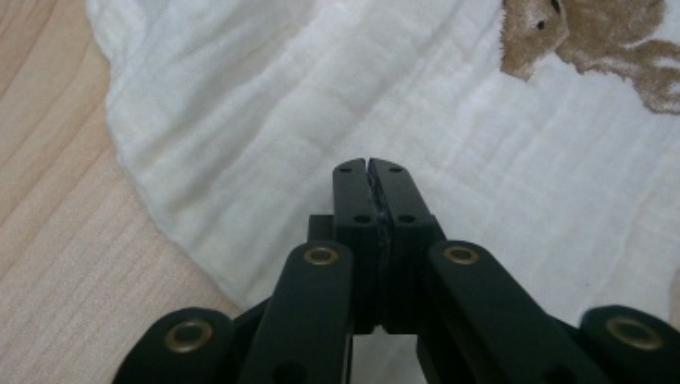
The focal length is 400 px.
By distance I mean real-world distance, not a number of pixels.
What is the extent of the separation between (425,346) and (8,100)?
0.14 metres

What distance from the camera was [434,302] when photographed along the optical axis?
71 millimetres

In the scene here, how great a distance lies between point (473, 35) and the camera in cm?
13.2

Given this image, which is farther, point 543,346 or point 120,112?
point 120,112

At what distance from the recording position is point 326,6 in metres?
0.13

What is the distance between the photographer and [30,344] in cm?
9.9

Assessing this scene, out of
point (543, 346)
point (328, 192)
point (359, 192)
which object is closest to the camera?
point (543, 346)

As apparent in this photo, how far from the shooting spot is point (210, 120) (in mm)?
119

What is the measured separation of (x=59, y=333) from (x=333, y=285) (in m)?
0.08

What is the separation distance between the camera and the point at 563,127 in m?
0.12

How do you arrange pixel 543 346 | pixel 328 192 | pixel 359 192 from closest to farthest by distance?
1. pixel 543 346
2. pixel 359 192
3. pixel 328 192

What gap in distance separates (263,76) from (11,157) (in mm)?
76

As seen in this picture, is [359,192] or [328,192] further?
[328,192]

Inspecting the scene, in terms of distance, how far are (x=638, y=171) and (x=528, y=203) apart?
1.47 inches

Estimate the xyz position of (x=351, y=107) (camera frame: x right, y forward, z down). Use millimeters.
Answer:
(4, 122, -26)

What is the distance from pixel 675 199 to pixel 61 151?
18.1 cm

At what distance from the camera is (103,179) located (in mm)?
113

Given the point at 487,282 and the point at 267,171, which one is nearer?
the point at 487,282

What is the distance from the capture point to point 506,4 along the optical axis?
13.6 cm

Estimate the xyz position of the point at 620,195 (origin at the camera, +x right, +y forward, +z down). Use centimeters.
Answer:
(8.3, 11.8, 0.1)

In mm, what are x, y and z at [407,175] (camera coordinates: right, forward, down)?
(17, 102, -4)

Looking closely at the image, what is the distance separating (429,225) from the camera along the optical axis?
0.261 ft

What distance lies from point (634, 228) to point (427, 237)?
0.08 m
